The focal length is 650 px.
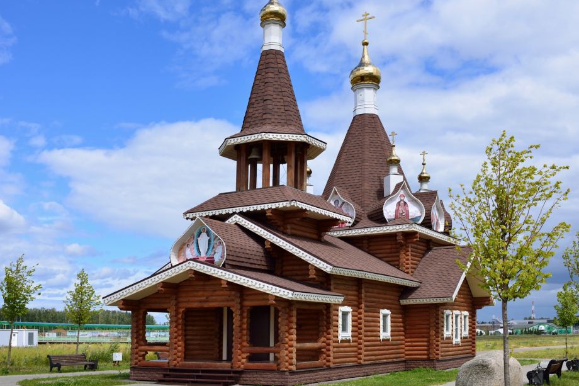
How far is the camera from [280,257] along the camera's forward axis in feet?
68.2

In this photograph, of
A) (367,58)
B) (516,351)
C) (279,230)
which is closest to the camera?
(279,230)

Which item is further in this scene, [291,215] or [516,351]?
[516,351]

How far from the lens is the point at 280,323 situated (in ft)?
58.5

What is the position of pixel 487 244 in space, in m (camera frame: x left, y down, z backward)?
(-3.35, 0.86, -11.00)

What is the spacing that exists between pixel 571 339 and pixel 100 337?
5221 centimetres

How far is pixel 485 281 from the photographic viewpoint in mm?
11234

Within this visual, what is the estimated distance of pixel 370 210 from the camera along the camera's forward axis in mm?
26772

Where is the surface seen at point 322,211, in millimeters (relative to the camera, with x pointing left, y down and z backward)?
(-1085, 619, -21332)

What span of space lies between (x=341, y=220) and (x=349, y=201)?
13.6 feet

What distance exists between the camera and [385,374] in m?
22.7

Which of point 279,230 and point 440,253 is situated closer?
point 279,230

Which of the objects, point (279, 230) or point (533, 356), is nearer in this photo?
point (279, 230)

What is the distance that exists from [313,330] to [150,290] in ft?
17.2

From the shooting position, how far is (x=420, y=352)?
2479 cm

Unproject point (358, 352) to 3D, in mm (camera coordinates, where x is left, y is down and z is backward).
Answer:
(-2271, 5264, -21463)

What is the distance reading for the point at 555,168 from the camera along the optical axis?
36.7 ft

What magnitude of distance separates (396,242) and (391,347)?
160 inches

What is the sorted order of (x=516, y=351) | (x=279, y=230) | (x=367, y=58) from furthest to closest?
(x=516, y=351), (x=367, y=58), (x=279, y=230)

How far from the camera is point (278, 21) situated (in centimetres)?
2462

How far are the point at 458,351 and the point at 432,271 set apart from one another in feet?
13.0

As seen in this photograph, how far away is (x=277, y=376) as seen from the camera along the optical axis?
17443mm

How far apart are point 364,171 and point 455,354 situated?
848 centimetres
